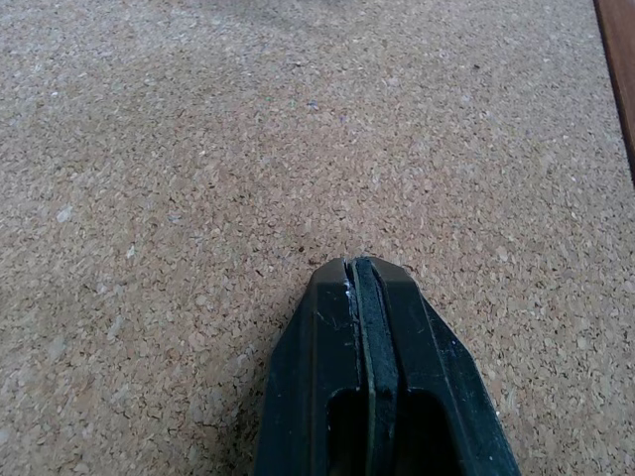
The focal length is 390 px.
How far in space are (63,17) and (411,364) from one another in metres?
0.19

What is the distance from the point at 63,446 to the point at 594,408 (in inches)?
4.80

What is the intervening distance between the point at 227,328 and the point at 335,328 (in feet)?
0.13

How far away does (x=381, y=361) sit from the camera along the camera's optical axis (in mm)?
63

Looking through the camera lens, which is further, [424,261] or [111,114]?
[111,114]

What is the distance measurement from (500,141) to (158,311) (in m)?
0.12

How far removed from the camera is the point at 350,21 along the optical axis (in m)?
0.17

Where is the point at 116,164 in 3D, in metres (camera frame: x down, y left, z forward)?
(-0.024, 0.063, 0.121)

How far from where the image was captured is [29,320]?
95 mm

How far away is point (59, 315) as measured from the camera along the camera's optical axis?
0.316 feet

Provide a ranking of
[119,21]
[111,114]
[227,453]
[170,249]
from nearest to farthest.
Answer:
[227,453], [170,249], [111,114], [119,21]

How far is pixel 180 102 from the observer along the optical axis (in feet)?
0.45

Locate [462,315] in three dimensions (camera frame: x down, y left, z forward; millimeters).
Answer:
(20, -39, 103)

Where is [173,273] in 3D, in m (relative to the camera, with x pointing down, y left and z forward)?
(0.009, 0.039, 0.104)

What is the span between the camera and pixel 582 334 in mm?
102

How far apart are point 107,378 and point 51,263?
0.04 meters

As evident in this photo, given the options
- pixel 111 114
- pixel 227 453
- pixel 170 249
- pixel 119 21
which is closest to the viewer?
pixel 227 453

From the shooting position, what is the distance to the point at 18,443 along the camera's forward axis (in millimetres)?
82

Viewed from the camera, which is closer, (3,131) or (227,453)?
(227,453)

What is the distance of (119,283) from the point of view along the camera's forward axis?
4.01 inches

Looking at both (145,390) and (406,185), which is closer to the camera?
(145,390)

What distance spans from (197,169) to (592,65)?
167 millimetres

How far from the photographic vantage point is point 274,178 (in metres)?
0.12
